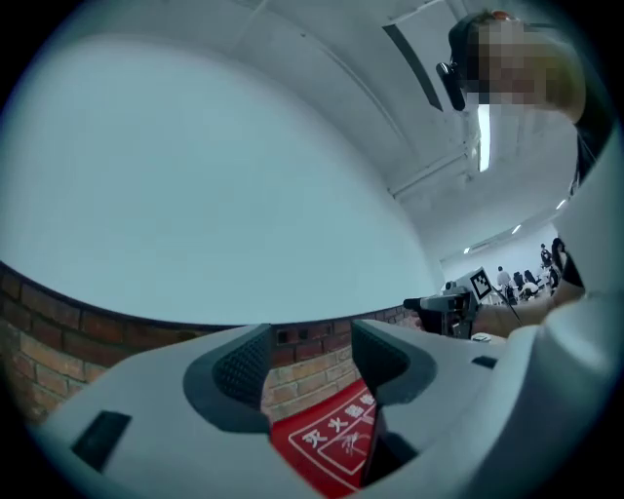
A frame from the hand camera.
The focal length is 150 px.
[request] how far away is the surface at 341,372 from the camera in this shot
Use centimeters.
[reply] 46.5 centimeters.
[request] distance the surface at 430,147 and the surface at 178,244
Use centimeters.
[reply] 288.8 centimeters.
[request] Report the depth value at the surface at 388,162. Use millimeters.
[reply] 1683 millimeters.
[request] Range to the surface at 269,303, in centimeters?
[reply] 26.3 centimeters.
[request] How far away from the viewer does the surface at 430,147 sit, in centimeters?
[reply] 159.1 centimeters.
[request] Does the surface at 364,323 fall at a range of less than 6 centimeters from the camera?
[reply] Nope.
